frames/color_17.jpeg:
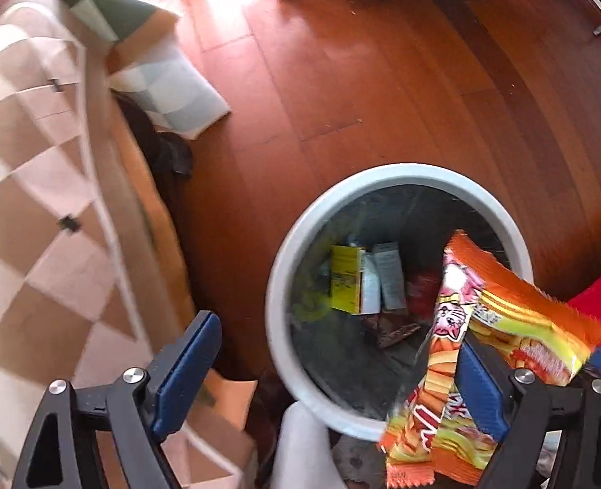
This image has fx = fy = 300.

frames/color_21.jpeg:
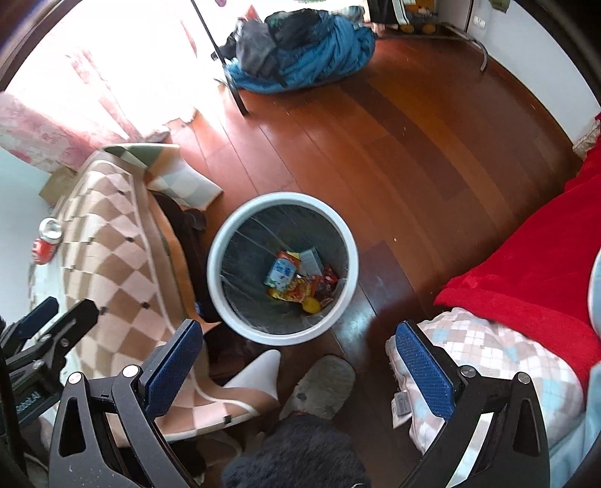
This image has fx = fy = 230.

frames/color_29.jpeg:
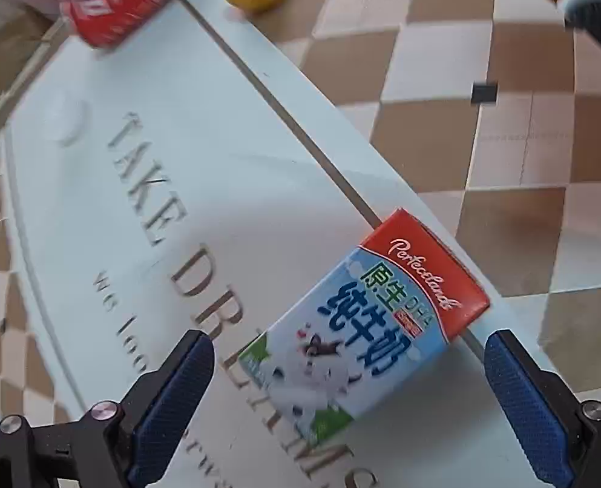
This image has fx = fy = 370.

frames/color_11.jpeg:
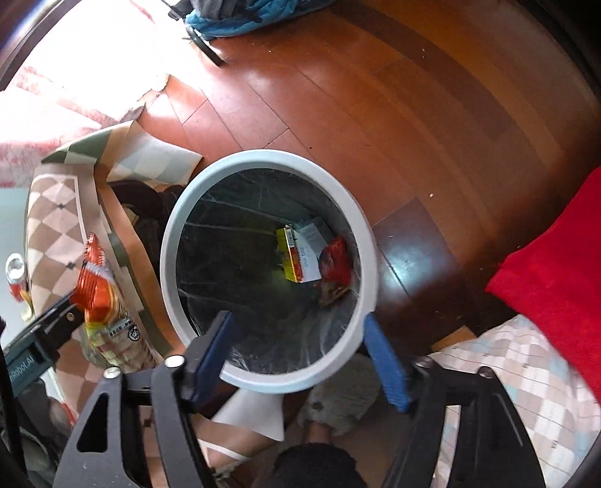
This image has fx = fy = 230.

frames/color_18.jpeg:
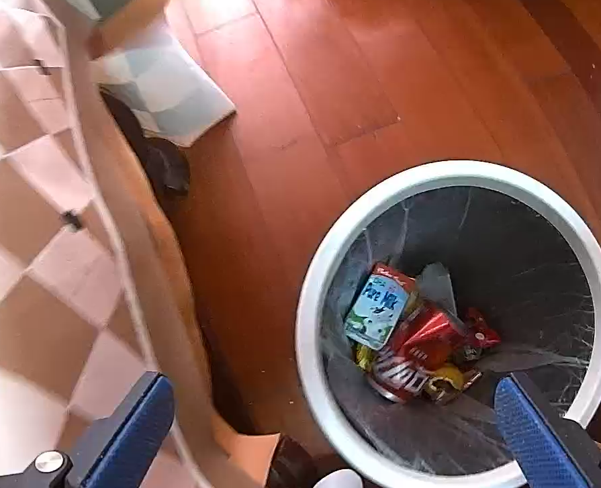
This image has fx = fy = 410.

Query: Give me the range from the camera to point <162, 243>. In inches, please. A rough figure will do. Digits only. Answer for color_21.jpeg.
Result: 16
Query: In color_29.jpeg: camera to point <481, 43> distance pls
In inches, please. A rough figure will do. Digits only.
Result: 6
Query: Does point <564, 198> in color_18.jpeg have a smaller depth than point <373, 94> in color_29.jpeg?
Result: no
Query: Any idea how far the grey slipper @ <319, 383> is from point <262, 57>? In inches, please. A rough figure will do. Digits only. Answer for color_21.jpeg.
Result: 39
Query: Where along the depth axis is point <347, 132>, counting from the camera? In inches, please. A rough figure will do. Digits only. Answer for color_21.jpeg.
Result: 28
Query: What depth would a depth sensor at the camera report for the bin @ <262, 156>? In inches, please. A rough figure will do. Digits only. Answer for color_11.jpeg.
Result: 8
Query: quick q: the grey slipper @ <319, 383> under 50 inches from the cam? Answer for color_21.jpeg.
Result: yes
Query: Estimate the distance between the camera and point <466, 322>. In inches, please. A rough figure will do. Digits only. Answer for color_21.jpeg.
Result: 10
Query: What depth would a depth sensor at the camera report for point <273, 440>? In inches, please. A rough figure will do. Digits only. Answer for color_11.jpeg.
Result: 10
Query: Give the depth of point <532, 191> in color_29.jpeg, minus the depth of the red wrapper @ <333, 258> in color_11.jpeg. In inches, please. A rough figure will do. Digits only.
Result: -9
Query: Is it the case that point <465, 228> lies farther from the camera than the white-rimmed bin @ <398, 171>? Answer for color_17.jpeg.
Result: yes
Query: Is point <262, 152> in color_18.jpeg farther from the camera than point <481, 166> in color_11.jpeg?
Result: yes
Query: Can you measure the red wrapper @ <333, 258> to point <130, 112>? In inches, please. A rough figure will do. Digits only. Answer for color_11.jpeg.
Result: 41
